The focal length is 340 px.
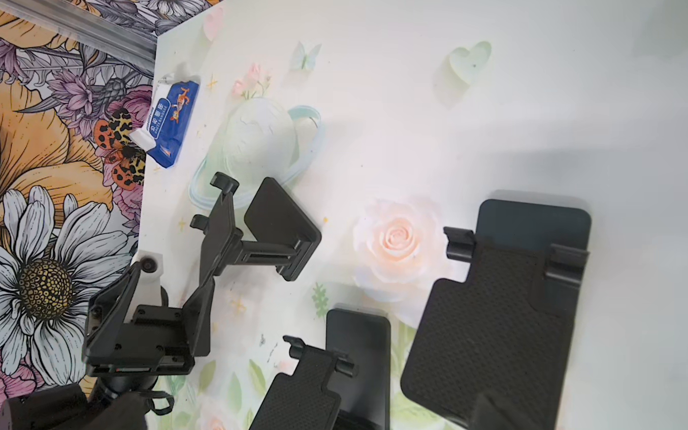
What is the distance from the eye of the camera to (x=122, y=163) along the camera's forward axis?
0.64 meters

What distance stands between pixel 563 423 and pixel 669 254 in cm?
12.5

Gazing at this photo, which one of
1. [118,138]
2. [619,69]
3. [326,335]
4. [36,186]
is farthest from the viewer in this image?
[118,138]

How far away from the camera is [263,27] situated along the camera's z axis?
0.46 m

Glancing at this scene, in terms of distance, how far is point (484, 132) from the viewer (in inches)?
11.70

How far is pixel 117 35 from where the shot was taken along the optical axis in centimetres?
59.4

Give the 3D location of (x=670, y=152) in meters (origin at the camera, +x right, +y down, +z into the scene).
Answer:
(0.202, -0.037, 0.237)

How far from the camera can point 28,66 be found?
51.1 cm

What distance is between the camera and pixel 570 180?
0.866 ft

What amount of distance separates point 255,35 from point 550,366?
0.47 metres

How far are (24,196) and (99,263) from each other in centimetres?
16.3

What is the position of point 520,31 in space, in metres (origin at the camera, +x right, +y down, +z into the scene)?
(0.138, -0.137, 0.287)

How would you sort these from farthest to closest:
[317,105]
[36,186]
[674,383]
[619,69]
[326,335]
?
[36,186] > [317,105] > [326,335] > [619,69] > [674,383]

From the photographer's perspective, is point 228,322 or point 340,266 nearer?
point 340,266

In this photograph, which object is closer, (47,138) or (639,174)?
(639,174)

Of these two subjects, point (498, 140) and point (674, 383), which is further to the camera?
point (498, 140)

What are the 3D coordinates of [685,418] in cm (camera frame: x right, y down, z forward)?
(20.1, 11.2, 22.8)

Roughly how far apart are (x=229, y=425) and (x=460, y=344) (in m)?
0.39

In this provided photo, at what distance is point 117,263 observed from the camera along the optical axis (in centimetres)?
63.3

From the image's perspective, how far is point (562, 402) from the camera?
0.26m

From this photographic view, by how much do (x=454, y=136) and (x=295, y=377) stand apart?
0.24 m

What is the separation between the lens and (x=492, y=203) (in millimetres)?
285

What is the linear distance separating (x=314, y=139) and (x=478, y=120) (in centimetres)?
17.6
